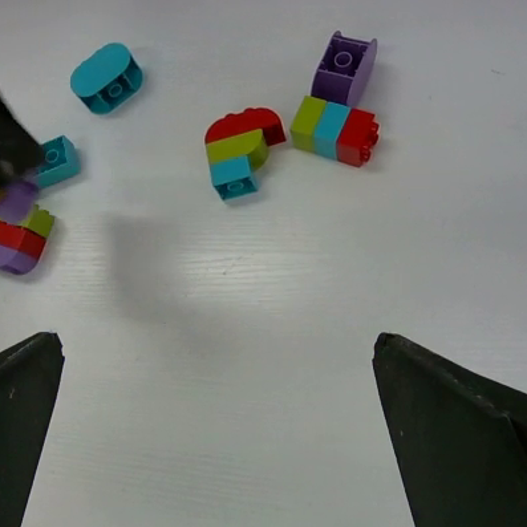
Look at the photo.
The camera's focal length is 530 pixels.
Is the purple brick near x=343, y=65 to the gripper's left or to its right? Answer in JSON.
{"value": "right"}
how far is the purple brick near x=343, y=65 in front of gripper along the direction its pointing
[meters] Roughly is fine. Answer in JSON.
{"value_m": 0.31}
